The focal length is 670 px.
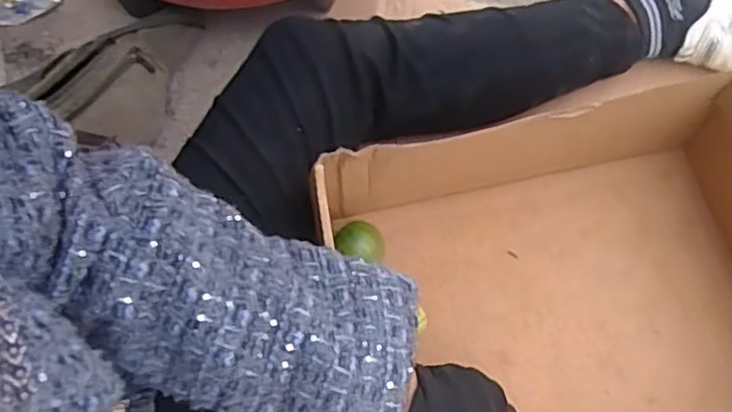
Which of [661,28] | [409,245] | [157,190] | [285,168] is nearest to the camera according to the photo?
[157,190]

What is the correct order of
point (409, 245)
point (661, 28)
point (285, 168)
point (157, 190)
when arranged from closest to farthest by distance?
1. point (157, 190)
2. point (285, 168)
3. point (409, 245)
4. point (661, 28)

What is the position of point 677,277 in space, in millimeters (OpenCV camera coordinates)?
(250, 57, 551)

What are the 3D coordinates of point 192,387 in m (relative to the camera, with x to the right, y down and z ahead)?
(-0.091, 0.095, 0.356)

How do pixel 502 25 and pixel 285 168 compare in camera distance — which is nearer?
pixel 285 168

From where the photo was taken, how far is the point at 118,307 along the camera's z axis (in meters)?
0.329

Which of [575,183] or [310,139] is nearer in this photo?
[310,139]

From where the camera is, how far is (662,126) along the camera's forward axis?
55.0cm

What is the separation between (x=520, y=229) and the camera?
22.20 inches

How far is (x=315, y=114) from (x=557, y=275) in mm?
232

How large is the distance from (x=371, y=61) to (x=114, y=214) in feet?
0.895

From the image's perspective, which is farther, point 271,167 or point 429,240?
point 429,240

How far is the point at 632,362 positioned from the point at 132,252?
0.380 meters

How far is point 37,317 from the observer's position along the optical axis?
252 millimetres

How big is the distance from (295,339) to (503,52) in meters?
0.312

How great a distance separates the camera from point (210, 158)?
511 millimetres

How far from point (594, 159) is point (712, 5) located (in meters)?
0.185

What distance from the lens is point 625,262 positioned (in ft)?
1.802

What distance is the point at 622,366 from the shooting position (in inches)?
20.41

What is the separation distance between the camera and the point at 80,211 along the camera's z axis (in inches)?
12.21

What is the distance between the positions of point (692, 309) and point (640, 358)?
6.3 cm

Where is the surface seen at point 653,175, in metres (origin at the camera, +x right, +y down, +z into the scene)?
(0.246, -0.026, 0.584)

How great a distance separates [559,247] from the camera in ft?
1.826
